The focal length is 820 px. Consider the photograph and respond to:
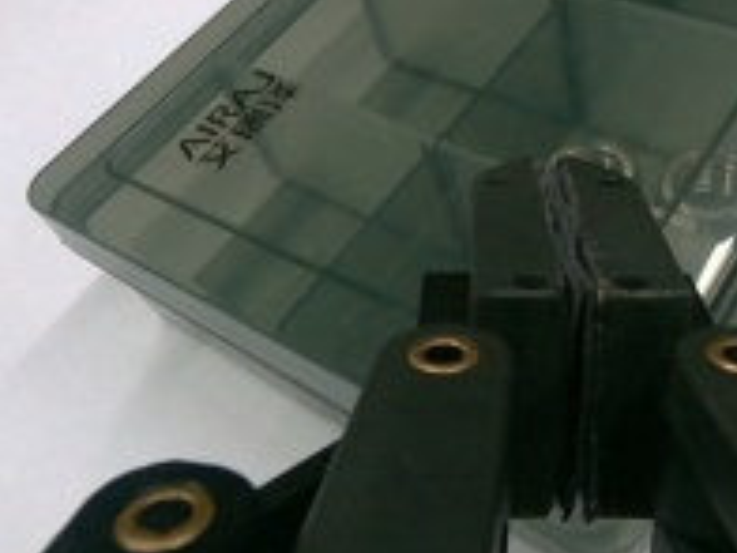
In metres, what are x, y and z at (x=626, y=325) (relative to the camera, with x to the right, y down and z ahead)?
(0.026, 0.005, 0.081)

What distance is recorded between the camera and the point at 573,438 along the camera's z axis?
89mm

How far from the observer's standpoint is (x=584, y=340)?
3.40 inches

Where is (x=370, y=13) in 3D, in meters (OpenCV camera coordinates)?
(0.001, -0.071, 0.222)

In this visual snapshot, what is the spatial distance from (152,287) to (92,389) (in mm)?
49

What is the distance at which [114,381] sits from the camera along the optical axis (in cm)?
20.1

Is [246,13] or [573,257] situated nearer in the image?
[573,257]

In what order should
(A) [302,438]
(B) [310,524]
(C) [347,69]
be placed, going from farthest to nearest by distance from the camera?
(C) [347,69], (A) [302,438], (B) [310,524]

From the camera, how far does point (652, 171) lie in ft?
0.613

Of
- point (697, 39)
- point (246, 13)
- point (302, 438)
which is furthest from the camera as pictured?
point (246, 13)

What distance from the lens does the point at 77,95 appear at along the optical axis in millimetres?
274

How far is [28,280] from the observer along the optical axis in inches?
9.09

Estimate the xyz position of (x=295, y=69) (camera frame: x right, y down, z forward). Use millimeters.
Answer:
(-18, -53, 212)

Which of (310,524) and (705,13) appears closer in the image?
(310,524)

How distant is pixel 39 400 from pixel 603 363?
15.9 cm

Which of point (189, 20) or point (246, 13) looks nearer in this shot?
point (246, 13)

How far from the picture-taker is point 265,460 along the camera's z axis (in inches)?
6.95

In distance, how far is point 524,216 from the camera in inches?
3.87

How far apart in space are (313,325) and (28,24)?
0.722ft

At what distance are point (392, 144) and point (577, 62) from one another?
52mm

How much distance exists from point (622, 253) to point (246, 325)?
76 mm

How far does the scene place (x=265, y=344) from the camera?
146 mm
